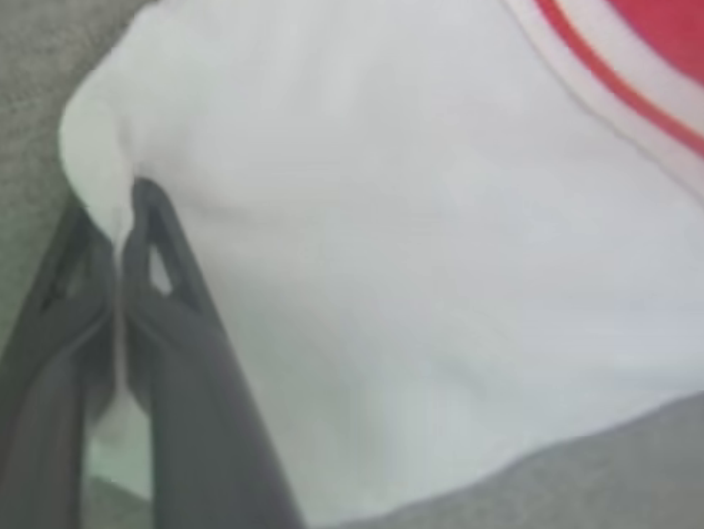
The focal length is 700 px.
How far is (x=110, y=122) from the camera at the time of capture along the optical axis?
0.317ft

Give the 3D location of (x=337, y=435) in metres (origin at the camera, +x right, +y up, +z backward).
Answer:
(-0.003, -0.027, -0.123)

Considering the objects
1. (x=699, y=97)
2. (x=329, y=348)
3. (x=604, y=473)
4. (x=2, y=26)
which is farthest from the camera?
(x=604, y=473)

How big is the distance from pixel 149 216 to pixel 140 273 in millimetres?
12

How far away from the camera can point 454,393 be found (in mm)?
129

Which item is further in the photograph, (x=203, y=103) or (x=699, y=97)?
(x=699, y=97)

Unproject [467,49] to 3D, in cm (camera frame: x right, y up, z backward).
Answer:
(1.9, 3.5, -11.9)

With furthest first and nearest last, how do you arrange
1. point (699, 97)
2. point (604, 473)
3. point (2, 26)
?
point (604, 473) → point (699, 97) → point (2, 26)

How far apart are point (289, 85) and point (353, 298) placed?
3.5 centimetres

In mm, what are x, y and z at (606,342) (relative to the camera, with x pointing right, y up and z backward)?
(41, -12, -138)

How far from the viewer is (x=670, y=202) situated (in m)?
0.138

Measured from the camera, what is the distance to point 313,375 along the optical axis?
4.62 inches

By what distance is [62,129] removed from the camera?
9.4cm

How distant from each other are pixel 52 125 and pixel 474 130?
68 millimetres

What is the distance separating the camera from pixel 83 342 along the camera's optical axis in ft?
0.239

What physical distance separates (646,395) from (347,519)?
0.191 ft

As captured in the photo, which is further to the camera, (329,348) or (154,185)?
(329,348)

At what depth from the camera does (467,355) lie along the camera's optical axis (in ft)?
0.419

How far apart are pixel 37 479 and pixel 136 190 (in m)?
0.044

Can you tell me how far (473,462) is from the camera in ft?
0.450

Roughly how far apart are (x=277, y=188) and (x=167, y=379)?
4.4cm

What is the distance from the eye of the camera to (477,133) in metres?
0.122

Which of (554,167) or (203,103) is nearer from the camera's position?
(203,103)
